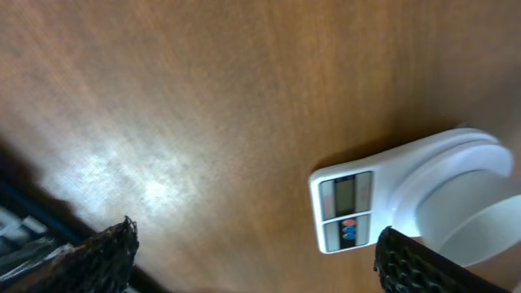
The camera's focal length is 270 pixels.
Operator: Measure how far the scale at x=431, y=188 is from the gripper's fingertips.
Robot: Around 10 in
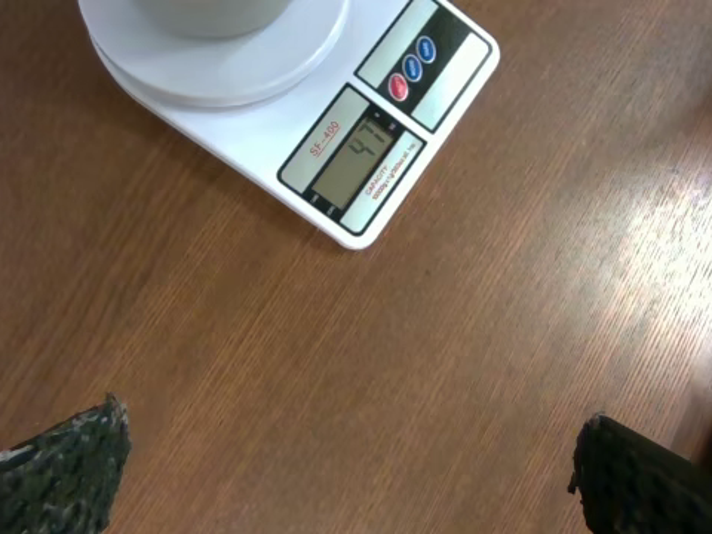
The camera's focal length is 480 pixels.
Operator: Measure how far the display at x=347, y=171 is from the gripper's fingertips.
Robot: Around 7 in
